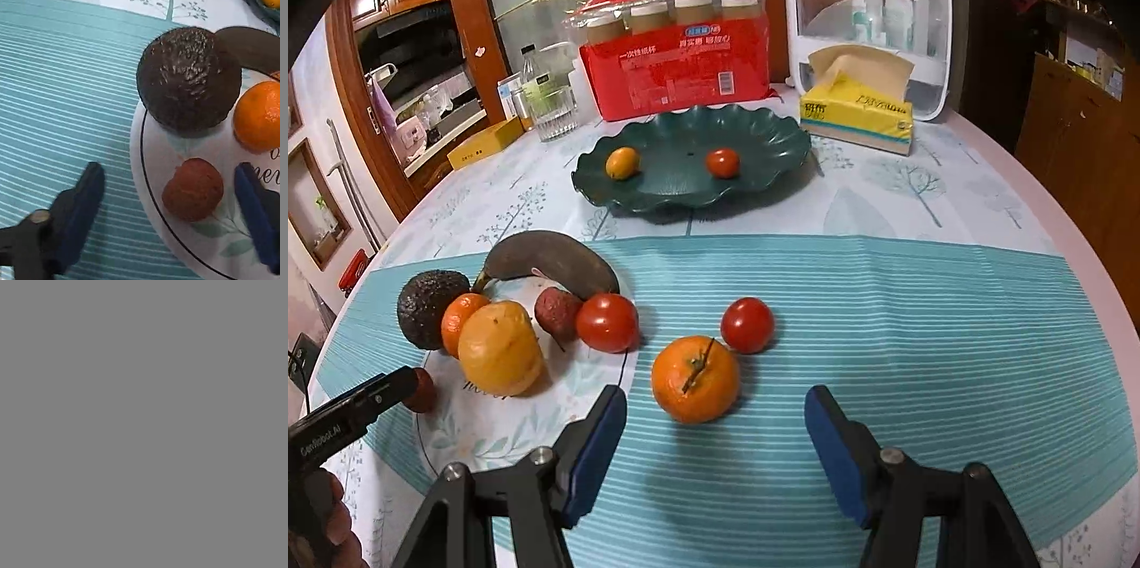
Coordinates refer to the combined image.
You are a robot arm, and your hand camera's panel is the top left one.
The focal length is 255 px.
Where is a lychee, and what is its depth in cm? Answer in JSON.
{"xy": [193, 190], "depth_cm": 11.4}
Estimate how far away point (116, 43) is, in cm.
19.9
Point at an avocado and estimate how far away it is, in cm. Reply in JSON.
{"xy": [188, 81], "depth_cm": 12.4}
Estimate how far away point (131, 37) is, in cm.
20.8
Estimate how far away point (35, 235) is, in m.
0.062
